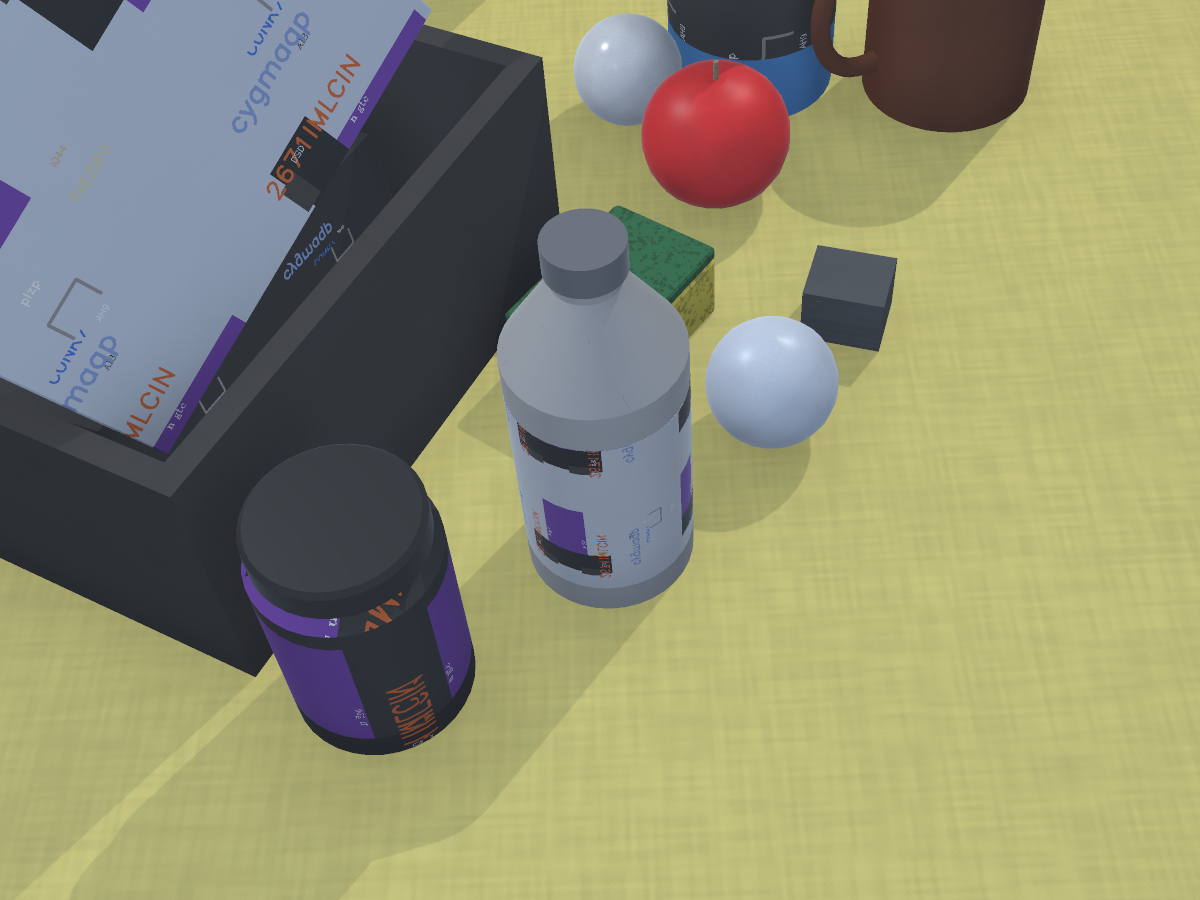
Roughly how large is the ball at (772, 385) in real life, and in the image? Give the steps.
True size ~ 5.5 cm
Opposite edges: (772, 316), (772, 448)
Size in the image = 448 - 316 = 132 px
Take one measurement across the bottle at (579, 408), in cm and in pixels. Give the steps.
True size ~ 6.7 cm
Opposite edges: (506, 411), (690, 405)
Size in the image = sqrt((690 - 506)**2 + (411 - 405)**2) = 184 px
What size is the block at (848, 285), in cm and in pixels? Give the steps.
True size ~ 4.2 cm
Opposite edges: (838, 343), (855, 251)
Size in the image = sqrt((855 - 838)**2 + (343 - 251)**2) = 94 px
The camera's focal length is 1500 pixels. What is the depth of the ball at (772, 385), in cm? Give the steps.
Depth = focal length * true size / size in the image = 1500 * 5.5 / 132 = 62.5 cm
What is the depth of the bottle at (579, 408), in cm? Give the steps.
Depth = focal length * true size / size in the image = 1500 * 6.7 / 184 = 54.6 cm
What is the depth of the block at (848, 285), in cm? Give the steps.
Depth = focal length * true size / size in the image = 1500 * 4.2 / 94 = 67.0 cm
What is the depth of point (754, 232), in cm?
74.0
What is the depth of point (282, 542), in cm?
50.2
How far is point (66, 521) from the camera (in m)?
0.57
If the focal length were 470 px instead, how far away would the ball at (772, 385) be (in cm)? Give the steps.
Depth = focal length * true size / size in the image = 470 * 5.5 / 132 = 19.6 cm
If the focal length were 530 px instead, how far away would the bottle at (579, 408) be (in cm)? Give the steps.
Depth = focal length * true size / size in the image = 530 * 6.7 / 184 = 19.3 cm
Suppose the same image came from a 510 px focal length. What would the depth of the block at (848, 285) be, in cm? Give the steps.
Depth = focal length * true size / size in the image = 510 * 4.2 / 94 = 22.8 cm
